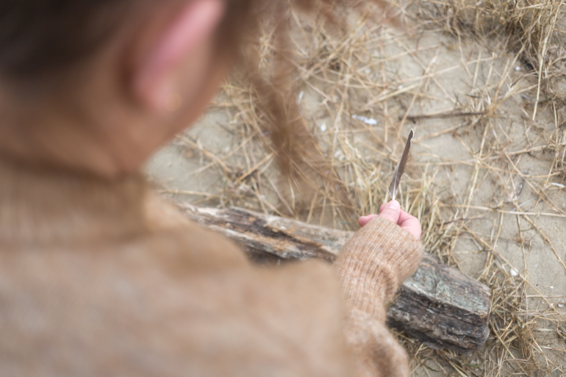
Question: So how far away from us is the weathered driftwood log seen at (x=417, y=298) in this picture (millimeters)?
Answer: 639mm

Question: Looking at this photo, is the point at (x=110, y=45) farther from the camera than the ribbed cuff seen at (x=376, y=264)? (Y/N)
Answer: N

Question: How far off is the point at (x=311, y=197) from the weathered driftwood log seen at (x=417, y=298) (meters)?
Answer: 0.303m

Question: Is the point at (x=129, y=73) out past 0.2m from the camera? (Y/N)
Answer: Y

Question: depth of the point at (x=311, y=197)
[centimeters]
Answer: 86.1cm

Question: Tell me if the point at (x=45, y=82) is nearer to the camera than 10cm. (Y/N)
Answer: N

